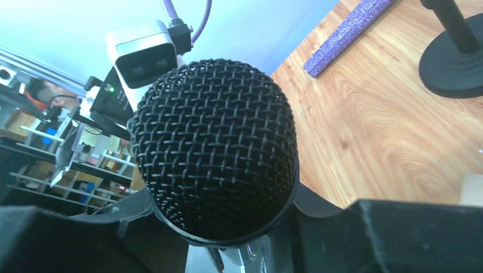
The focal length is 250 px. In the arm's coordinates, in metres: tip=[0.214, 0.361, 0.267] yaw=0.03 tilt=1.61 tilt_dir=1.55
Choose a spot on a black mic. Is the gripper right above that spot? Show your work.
Black mic: at (212, 127)
Spot straight below the gripper: (413, 251)
Gap right in the picture: about 0.053 m (as if seen from straight overhead; perspective puts the point's pixel left of the landing spot)
Gap up in the picture: about -0.038 m (as if seen from straight overhead; perspective puts the point's pixel above the landing spot)
Picture right, in the arm's axes = (cos(yaw), sin(yaw)) = (cos(0.03), sin(0.03)) = (1.000, 0.030)
Picture up, in the arm's axes = (-sin(yaw), cos(yaw)) = (-0.030, 1.000)
Move = gap right * picture right + gap up * picture up = 0.053 * (1.000, 0.030) + (-0.038) * (-0.030, 1.000) = (0.054, -0.036) m
Target = tip + move = (0.214, 0.361) + (0.054, -0.036) = (0.268, 0.325) m
Length of the move = sqrt(0.054^2 + (-0.036)^2) = 0.065 m
Lined up (within 0.02 m)? 0.065 >= 0.02, so no
